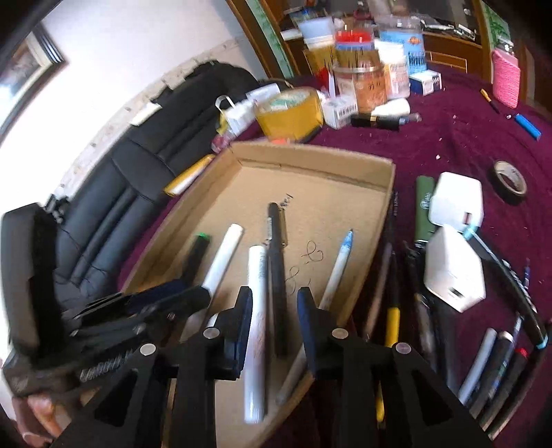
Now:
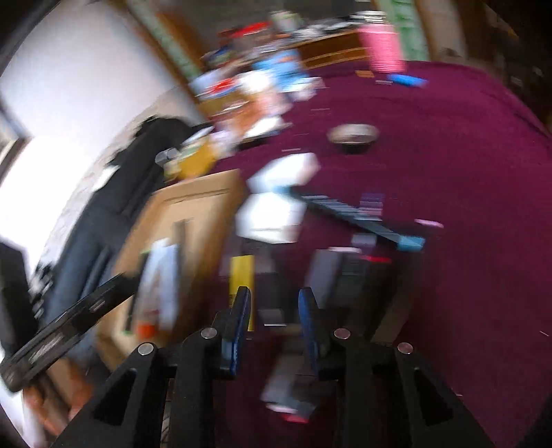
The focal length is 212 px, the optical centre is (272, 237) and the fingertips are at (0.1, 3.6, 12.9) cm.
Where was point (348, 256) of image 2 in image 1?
[503, 344]
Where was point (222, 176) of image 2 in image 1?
[368, 162]
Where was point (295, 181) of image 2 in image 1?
[476, 221]
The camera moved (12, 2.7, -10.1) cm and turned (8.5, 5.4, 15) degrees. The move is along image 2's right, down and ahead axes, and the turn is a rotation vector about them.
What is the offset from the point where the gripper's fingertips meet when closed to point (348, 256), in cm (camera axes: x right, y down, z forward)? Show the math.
Same point in image 1: (503, 344)
Lens distortion: too large to triangulate
Depth by eye ≈ 17.3 cm
Right of the camera ≈ 6.4 cm
Down from the camera ≈ 1.6 cm
From the fingertips = (right, down, depth) - fingertips = (6.4, 1.6, 17.3) - (0.1, 3.6, 12.9) = (6.3, -2.0, 4.4) cm
Between the fingers? no
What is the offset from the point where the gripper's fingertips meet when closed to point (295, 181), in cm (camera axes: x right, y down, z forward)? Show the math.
Same point in image 1: (476, 221)
Lens distortion: too large to triangulate
Depth by eye ≈ 22.9 cm
Right of the camera ≈ 2.5 cm
Down from the camera ≈ -6.2 cm
From the fingertips = (right, down, depth) - fingertips = (2.5, -6.2, 22.9) - (0.1, 3.6, 12.9) = (2.4, -9.8, 10.0) cm
Between the fingers? no
